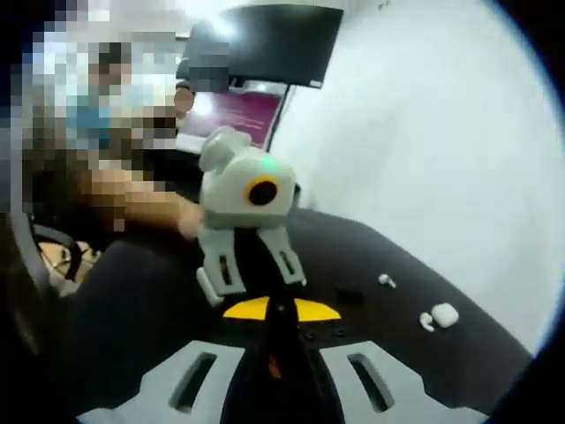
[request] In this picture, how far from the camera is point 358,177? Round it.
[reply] About 0.79 metres from the camera.
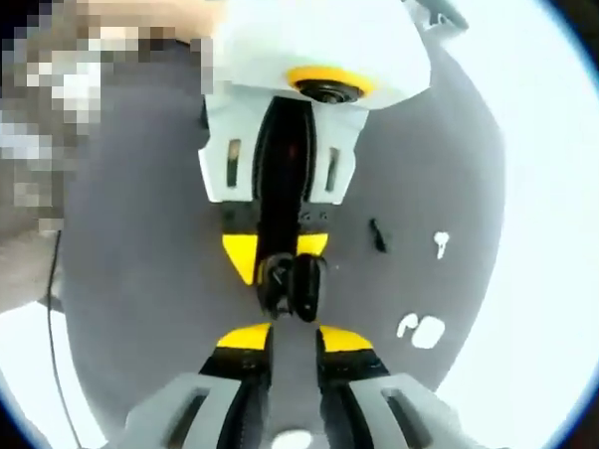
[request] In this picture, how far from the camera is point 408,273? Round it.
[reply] About 0.21 metres from the camera.
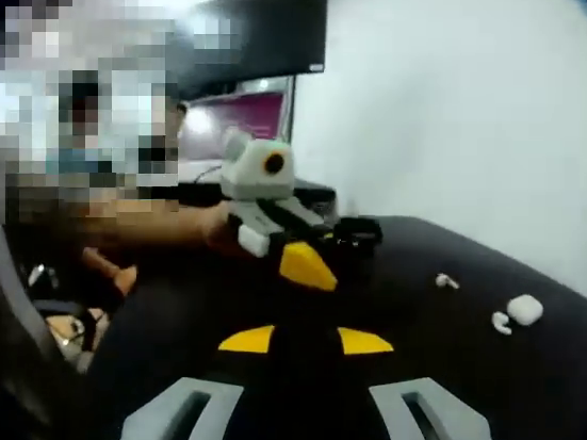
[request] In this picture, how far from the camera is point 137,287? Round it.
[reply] About 0.21 metres from the camera.
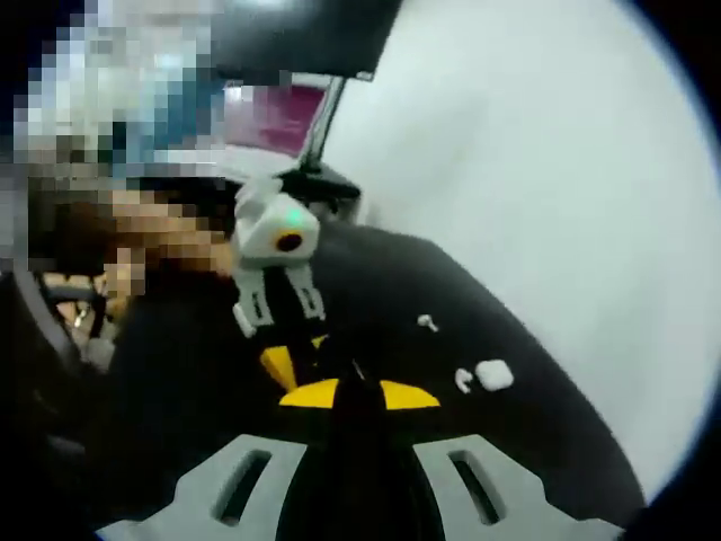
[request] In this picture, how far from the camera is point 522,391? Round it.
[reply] About 0.26 metres from the camera.
